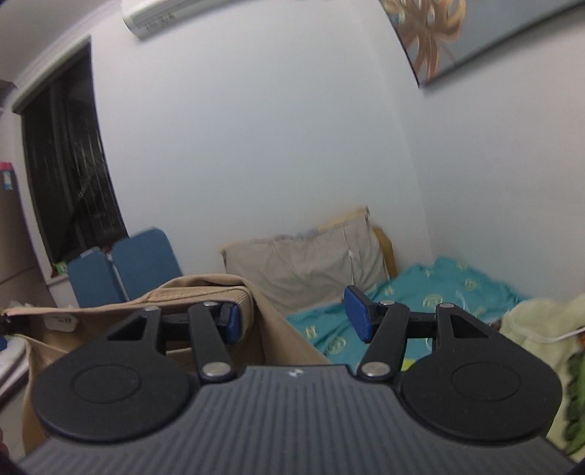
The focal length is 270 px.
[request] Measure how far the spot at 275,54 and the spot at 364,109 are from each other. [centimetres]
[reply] 54.7 cm
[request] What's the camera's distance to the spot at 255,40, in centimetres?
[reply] 119.2 cm
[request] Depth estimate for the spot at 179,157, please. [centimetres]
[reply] 125.5 cm
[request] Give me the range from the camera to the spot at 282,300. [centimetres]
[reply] 102.6 cm
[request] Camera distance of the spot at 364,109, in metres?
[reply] 1.272 m
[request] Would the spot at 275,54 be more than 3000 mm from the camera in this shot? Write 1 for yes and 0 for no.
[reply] 0
